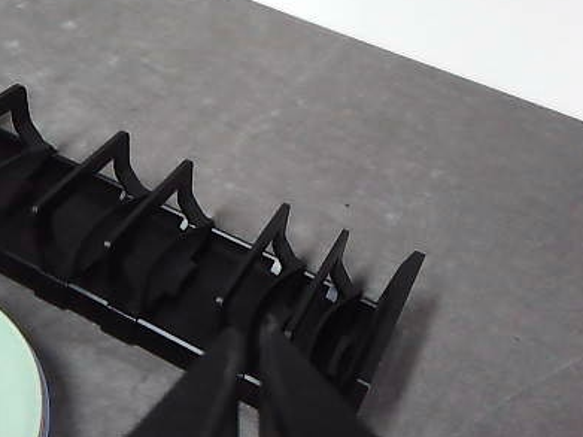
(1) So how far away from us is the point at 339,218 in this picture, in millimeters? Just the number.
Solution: 573
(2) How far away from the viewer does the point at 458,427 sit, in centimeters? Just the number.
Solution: 45.1
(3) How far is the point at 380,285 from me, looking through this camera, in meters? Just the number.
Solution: 0.528
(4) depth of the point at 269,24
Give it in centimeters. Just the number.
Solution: 79.8
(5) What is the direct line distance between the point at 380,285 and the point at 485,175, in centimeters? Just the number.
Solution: 19.8
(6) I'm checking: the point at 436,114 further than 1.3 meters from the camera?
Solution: no
